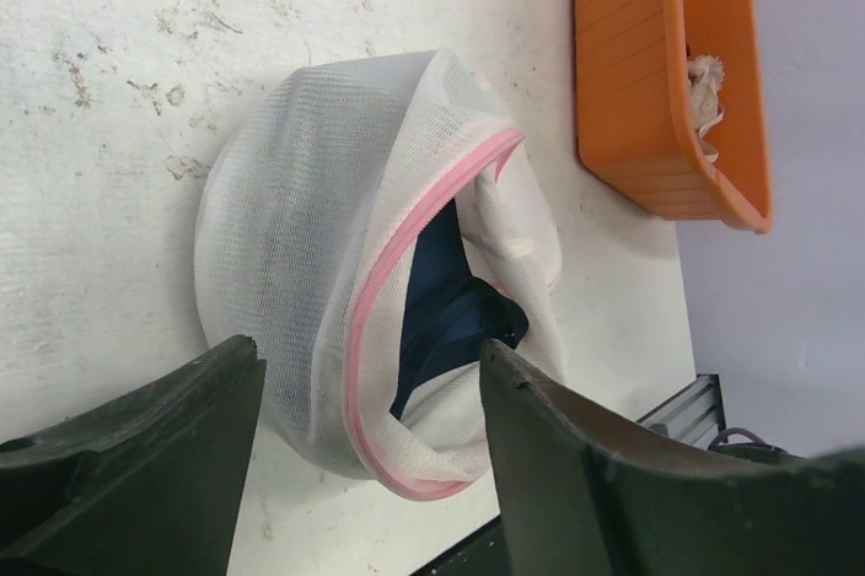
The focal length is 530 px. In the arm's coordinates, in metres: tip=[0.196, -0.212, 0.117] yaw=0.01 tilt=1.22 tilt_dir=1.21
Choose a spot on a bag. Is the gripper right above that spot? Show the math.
Bag: at (299, 231)
Spot straight below the gripper: (364, 348)
Error right in the image ≈ 0.003 m
Error up in the image ≈ 0.044 m
Image right, in the arm's axes = (cos(yaw), sin(yaw)) = (cos(0.01), sin(0.01)) = (1.000, 0.010)
Image up, in the arm's axes = (-sin(yaw), cos(yaw)) = (-0.010, 1.000)
Move = error right × image right + error up × image up = 0.003 × (1.000, 0.010) + 0.044 × (-0.010, 1.000) = (0.003, 0.044) m
Goal = tip + move = (0.196, -0.212) + (0.003, 0.044) = (0.199, -0.168) m
Distance to move = √(0.003² + 0.044²) = 0.044 m
Lined up (within 0.02 m)? 0.044 ≥ 0.02, so no
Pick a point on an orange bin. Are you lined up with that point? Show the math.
Orange bin: at (639, 22)
Spot straight below the gripper: (364, 348)
Error right in the image ≈ 0.325 m
Error up in the image ≈ 0.292 m
Image right, in the arm's axes = (cos(yaw), sin(yaw)) = (cos(0.01), sin(0.01)) = (1.000, 0.010)
Image up, in the arm's axes = (-sin(yaw), cos(yaw)) = (-0.010, 1.000)
Move = error right × image right + error up × image up = 0.325 × (1.000, 0.010) + 0.292 × (-0.010, 1.000) = (0.322, 0.295) m
Goal = tip + move = (0.196, -0.212) + (0.322, 0.295) = (0.518, 0.083) m
Distance to move = √(0.322² + 0.295²) = 0.437 m
Lined up (within 0.02 m)? 0.437 ≥ 0.02, so no
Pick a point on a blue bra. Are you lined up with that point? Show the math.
Blue bra: at (458, 315)
Spot straight below the gripper: (364, 348)
Error right in the image ≈ 0.112 m
Error up in the image ≈ 0.026 m
Image right, in the arm's axes = (cos(yaw), sin(yaw)) = (cos(0.01), sin(0.01)) = (1.000, 0.010)
Image up, in the arm's axes = (-sin(yaw), cos(yaw)) = (-0.010, 1.000)
Move = error right × image right + error up × image up = 0.112 × (1.000, 0.010) + 0.026 × (-0.010, 1.000) = (0.112, 0.027) m
Goal = tip + move = (0.196, -0.212) + (0.112, 0.027) = (0.308, -0.185) m
Distance to move = √(0.112² + 0.027²) = 0.115 m
Lined up (within 0.02 m)? 0.115 ≥ 0.02, so no
